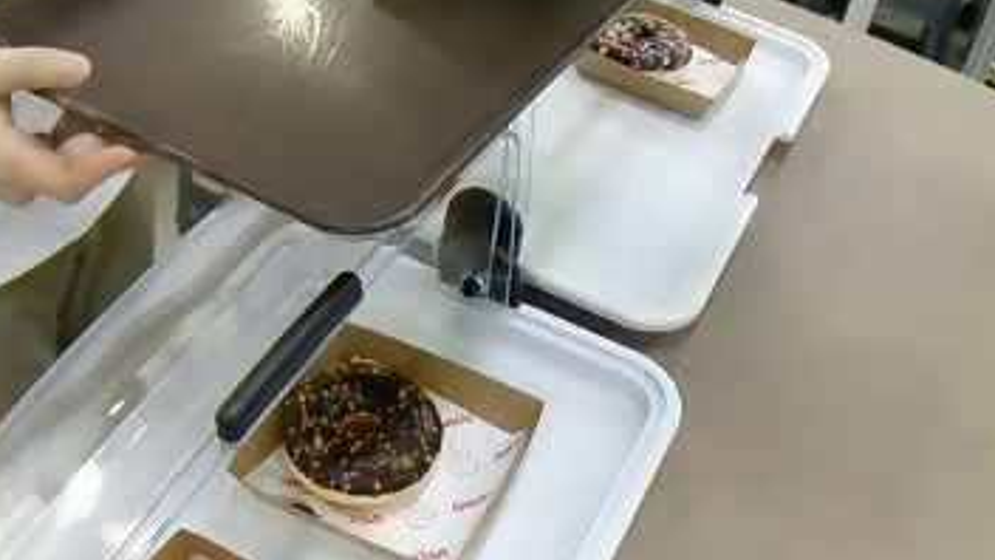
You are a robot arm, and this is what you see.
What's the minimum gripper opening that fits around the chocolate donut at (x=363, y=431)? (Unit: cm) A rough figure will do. Roughly 9 cm.
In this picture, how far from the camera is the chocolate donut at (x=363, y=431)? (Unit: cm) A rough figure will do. Roughly 57 cm.
